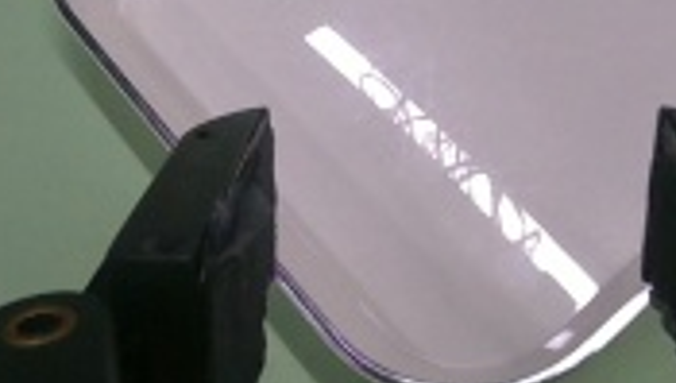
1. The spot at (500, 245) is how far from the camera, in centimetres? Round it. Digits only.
16
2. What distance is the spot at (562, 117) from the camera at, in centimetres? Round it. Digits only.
17
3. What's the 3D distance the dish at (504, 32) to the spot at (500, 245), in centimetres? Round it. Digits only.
5
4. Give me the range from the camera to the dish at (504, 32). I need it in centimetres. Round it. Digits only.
18
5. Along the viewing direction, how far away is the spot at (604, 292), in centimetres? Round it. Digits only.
15
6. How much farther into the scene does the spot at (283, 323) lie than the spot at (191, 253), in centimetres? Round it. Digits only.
9
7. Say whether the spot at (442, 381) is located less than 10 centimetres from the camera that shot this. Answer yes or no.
No
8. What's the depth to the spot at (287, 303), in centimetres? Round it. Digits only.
16
